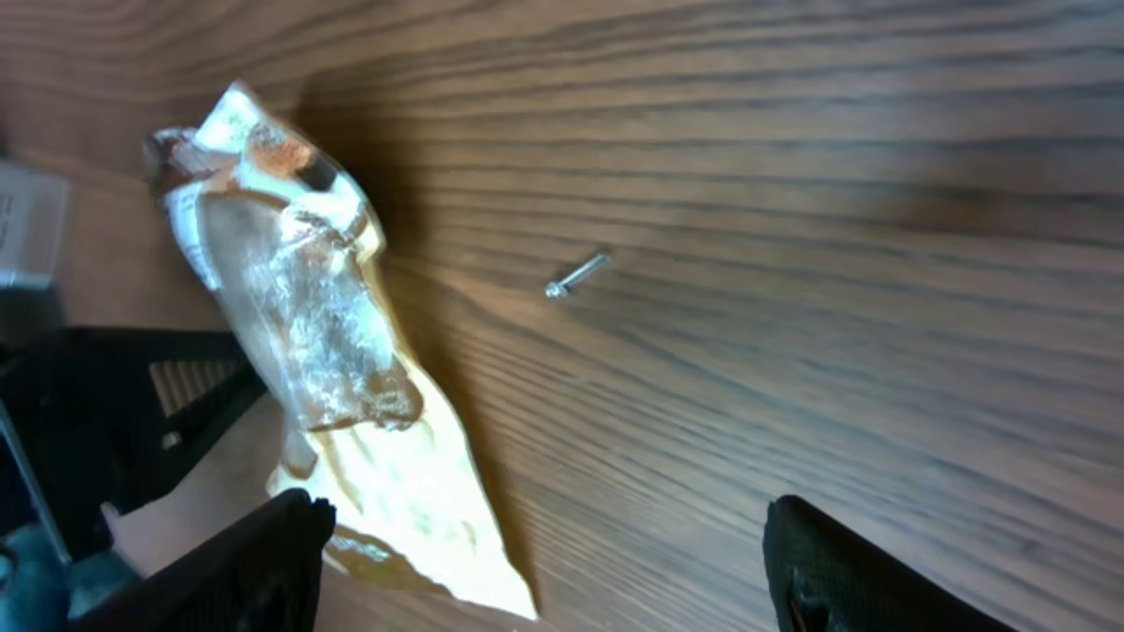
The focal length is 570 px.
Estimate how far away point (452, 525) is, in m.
0.221
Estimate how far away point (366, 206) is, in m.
0.181
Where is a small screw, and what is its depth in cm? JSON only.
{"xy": [559, 287], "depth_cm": 17.6}
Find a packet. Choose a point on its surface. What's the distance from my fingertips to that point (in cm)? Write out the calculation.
Where the fingertips would meet: pixel (555, 522), depth ≈ 9.5 cm
Packet: pixel (274, 225), depth ≈ 18.8 cm
Forward = object depth − fingertip depth = 18.8 − 9.5 = 9.3 cm
Right of the fingertips ≈ -9.3 cm
Down from the fingertips ≈ -6.4 cm
Distance = √(forward² + right² + down²) = √(9.3² + (-9.3)² + (-6.4)²) = 14.6 cm
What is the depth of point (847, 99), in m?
0.122
